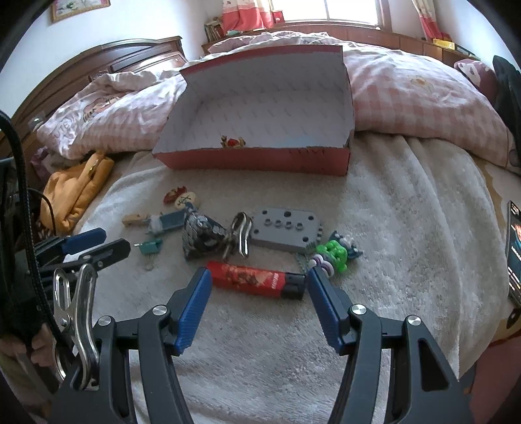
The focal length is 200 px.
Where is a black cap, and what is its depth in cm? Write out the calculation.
Pixel: (293, 286)
Edge pixels: (292, 299), (294, 273)
Size in the image = sqrt((294 - 292)**2 + (299 - 273)**2) = 26 px
Actual size ~ 1.9 cm
Depth = focal length * actual size / size in the image = 200 * 1.9 / 26 = 14.6 cm
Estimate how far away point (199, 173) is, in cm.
28.1
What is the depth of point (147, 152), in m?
0.39
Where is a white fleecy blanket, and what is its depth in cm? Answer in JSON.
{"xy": [390, 228], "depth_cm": 16.2}
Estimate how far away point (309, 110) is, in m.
0.26
